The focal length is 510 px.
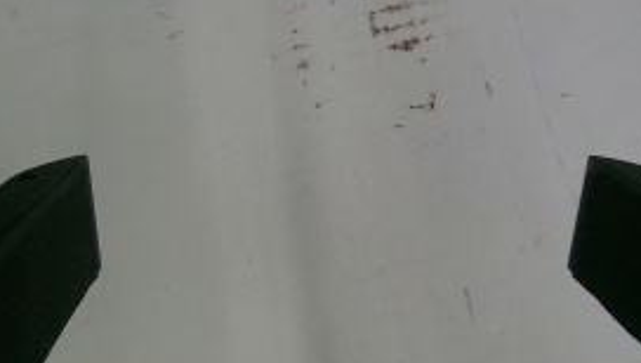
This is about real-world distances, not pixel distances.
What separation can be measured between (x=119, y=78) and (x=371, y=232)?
147 mm

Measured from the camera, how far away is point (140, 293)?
237 mm

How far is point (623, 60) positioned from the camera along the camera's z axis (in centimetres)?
27.3

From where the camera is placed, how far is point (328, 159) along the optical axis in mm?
253

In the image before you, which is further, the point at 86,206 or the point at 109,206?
the point at 109,206

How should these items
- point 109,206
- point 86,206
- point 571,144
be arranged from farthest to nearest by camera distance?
point 571,144 > point 109,206 > point 86,206

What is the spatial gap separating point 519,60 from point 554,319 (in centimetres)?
12.8

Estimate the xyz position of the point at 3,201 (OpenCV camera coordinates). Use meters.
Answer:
(-0.048, 0.003, 0.074)

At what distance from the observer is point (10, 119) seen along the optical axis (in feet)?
0.80

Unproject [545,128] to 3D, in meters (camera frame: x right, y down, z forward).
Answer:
(0.113, -0.027, 0.264)

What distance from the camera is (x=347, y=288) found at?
244 mm

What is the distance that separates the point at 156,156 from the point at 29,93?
74 mm

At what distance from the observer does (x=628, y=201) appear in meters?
0.09

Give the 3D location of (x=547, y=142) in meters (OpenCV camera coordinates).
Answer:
(0.113, -0.020, 0.263)

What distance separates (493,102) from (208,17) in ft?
0.50

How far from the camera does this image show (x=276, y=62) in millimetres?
259

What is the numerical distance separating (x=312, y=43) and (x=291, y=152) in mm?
58

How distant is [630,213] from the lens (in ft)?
0.28

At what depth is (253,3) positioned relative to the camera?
0.26 m

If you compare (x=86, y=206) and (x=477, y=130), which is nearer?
(x=86, y=206)

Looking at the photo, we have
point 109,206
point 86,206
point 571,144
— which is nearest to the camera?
point 86,206

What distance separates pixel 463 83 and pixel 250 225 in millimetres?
129
